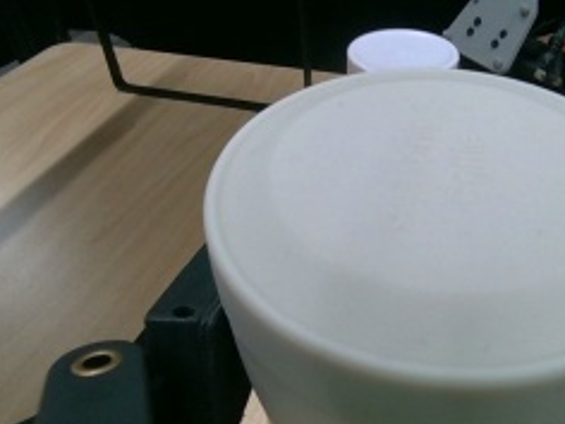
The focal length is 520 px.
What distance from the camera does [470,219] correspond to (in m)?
0.064

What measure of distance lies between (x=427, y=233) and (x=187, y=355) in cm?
3.8

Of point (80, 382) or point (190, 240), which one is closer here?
point (80, 382)

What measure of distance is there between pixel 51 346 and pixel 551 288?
29.5 cm

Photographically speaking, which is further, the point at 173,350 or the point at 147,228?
the point at 147,228

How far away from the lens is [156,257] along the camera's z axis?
1.127ft

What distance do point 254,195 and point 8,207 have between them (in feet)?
1.219

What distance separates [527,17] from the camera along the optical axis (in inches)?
10.78

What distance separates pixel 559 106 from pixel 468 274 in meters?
0.039

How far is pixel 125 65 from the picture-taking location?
55.0 centimetres

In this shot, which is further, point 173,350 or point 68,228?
point 68,228

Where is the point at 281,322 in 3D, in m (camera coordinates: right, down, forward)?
(0.000, 0.012, 0.057)

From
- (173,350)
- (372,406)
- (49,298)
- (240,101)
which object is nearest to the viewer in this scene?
(372,406)

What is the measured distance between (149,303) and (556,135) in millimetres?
275

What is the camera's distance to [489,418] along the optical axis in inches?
2.06

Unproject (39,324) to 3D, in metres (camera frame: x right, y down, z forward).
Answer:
(-0.134, 0.063, 0.311)

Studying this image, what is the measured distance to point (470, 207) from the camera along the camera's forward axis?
6.6 cm

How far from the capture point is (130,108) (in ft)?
1.602

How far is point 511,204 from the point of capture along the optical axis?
6.5cm

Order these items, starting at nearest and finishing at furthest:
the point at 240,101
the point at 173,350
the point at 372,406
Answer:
the point at 372,406
the point at 173,350
the point at 240,101

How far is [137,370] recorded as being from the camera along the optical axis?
69 millimetres

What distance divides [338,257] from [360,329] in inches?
0.41

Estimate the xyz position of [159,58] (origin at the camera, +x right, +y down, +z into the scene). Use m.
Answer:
(-0.123, -0.156, 0.560)
